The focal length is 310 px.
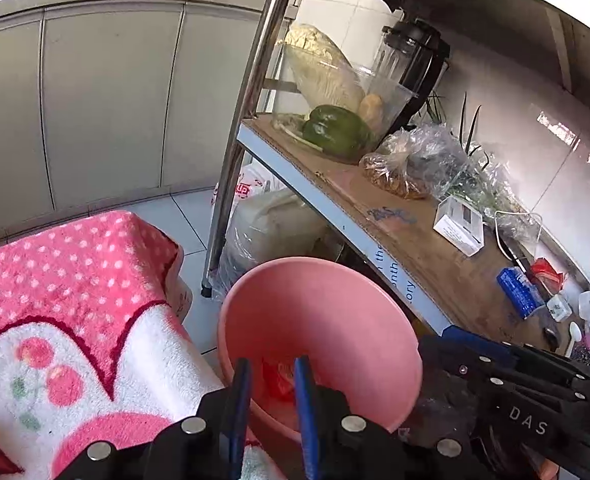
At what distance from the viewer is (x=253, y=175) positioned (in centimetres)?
98.0

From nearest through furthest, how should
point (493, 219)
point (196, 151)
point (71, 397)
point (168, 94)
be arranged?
point (71, 397), point (493, 219), point (168, 94), point (196, 151)

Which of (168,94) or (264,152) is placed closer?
(264,152)

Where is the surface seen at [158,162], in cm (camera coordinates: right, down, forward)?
(-46.4, -28.0, 98.8)

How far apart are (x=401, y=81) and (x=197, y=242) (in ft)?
2.537

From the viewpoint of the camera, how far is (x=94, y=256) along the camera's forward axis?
23.8 cm

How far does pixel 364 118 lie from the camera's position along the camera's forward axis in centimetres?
47.7

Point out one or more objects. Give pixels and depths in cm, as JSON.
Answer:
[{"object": "pink towel", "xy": [75, 298], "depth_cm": 20.5}, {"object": "pink bucket", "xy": [328, 308], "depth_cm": 41.3}, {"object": "red wrapper", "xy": [277, 382], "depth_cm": 42.8}]

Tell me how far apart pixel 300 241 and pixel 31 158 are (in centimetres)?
81.6

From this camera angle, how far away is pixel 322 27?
82.5 centimetres

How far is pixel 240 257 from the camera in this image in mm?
626

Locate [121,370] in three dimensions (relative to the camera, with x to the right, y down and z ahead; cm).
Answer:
(-12.2, 8.8, 18.1)

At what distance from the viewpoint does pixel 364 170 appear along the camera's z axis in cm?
45.7

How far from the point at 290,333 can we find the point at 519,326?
0.327 meters

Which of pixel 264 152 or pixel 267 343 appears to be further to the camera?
pixel 264 152

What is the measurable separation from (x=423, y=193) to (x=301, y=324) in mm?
276

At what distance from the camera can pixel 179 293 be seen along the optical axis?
38.8 cm

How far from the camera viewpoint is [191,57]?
804 mm
